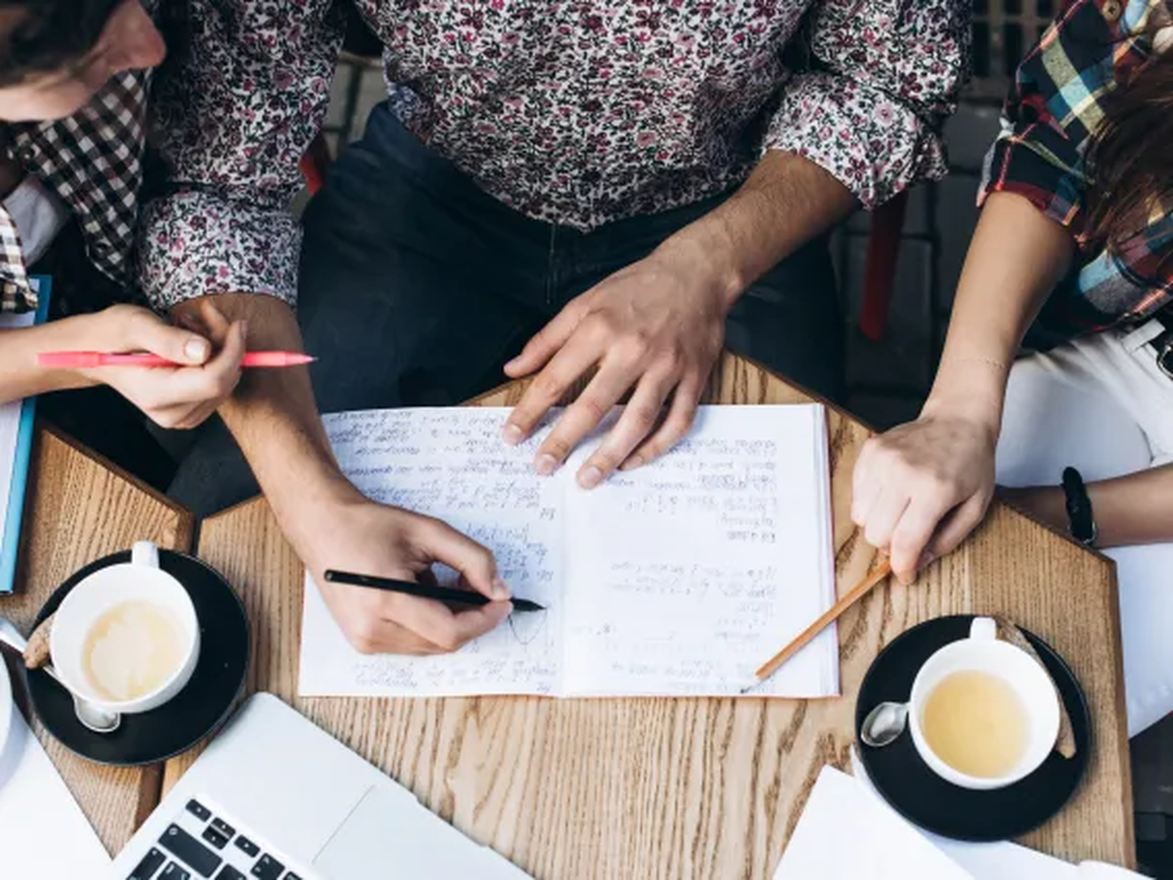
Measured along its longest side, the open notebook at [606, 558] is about 13 inches.
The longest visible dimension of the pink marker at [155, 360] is 7 inches.
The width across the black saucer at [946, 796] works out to 5 inches.
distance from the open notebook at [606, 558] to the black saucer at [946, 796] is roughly 10 inches
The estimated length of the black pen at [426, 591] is 5 inches.
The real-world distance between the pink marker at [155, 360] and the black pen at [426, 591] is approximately 9 inches.
